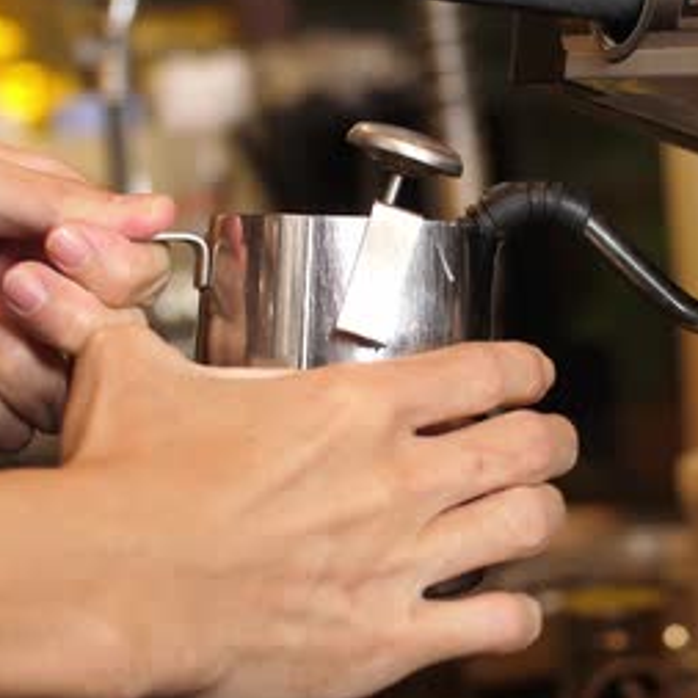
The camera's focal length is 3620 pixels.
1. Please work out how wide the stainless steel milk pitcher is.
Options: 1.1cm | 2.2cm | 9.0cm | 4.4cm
9.0cm
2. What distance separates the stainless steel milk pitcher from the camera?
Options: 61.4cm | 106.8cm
106.8cm
